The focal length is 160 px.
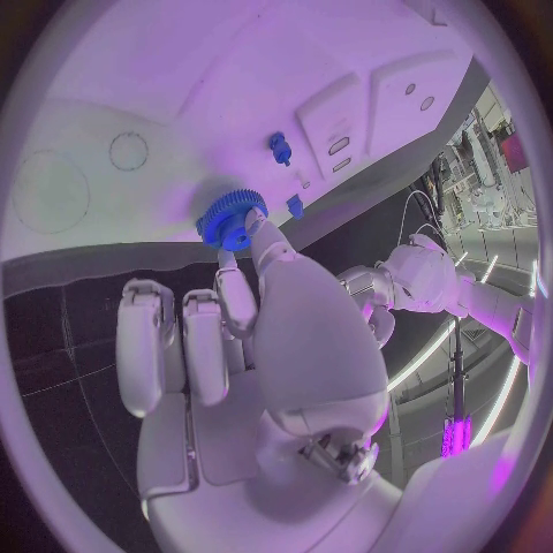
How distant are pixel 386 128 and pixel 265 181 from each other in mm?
145

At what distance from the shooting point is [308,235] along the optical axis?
19.42 inches

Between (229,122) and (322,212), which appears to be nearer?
(229,122)

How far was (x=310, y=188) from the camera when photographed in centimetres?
20.1

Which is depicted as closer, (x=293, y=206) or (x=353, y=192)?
(x=293, y=206)

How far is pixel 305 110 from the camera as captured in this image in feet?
0.268

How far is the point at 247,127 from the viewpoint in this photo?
0.083 metres

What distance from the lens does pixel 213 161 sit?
96 mm

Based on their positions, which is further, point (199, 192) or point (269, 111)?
point (199, 192)

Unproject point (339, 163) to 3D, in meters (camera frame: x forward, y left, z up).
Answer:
(0.150, -0.078, 0.104)

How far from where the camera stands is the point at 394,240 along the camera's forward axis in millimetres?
541

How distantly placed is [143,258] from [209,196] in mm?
111

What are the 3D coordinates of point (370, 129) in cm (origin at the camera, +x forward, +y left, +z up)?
(11.2, -10.1, 12.0)

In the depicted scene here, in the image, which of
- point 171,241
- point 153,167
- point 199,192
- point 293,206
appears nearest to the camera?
point 153,167

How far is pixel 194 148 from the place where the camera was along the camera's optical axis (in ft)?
0.257

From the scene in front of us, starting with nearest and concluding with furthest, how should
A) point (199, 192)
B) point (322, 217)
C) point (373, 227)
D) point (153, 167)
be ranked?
1. point (153, 167)
2. point (199, 192)
3. point (322, 217)
4. point (373, 227)

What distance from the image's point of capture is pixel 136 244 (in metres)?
0.124

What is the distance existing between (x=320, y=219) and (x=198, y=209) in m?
0.322

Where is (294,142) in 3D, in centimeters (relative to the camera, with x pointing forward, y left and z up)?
(11.2, -2.0, 9.0)

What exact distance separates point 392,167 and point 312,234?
307 millimetres

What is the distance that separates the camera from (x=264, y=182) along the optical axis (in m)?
0.149

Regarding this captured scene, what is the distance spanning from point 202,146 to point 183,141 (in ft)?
0.044

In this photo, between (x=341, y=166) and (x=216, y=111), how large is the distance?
15.2 cm
